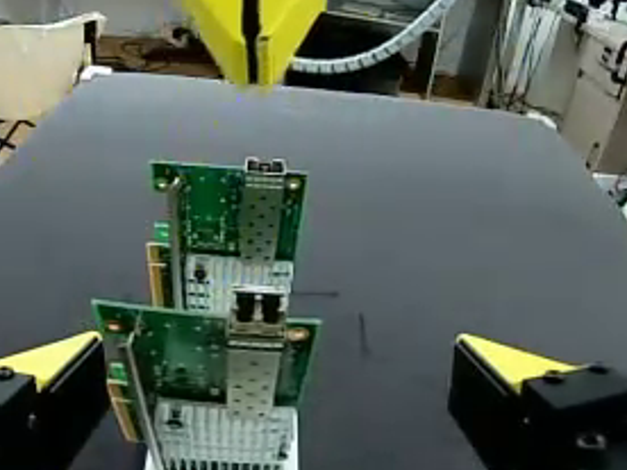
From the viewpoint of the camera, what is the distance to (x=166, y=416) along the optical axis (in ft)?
0.53

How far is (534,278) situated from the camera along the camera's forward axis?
1.271 ft

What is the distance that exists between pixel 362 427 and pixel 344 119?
400 millimetres

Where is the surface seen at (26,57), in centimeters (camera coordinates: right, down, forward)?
(-80.6, -47.7, 109.8)

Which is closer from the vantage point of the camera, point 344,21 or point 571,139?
point 571,139

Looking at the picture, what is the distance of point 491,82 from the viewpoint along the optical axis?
2.61 meters

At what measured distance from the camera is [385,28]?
8.037ft

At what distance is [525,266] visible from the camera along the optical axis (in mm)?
398

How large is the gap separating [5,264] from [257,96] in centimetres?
38.8

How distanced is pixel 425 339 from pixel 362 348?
0.157 feet

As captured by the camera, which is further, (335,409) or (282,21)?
(335,409)

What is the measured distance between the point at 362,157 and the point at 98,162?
27.4cm

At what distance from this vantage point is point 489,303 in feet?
1.18

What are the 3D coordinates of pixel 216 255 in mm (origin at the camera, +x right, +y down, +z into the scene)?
(-43, 10, 214)

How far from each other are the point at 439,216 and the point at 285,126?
0.21 m

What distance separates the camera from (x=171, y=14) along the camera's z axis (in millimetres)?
2703

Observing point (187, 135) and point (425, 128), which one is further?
point (425, 128)

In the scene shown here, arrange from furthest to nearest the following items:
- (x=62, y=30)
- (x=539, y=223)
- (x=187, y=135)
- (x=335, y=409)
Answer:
(x=62, y=30)
(x=187, y=135)
(x=539, y=223)
(x=335, y=409)

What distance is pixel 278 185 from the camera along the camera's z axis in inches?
7.34

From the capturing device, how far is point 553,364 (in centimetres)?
9.3

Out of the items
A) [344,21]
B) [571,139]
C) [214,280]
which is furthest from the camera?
[344,21]

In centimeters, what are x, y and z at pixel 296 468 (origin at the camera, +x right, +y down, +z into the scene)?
(-0.7, 12.7, 23.7)

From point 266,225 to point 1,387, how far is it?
13.9 centimetres
